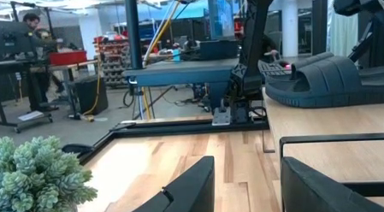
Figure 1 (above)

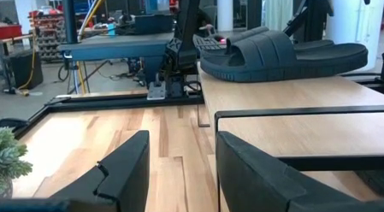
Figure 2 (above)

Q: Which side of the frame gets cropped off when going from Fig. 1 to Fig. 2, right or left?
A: left
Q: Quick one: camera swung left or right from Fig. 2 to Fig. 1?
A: left
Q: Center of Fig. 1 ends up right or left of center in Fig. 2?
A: left
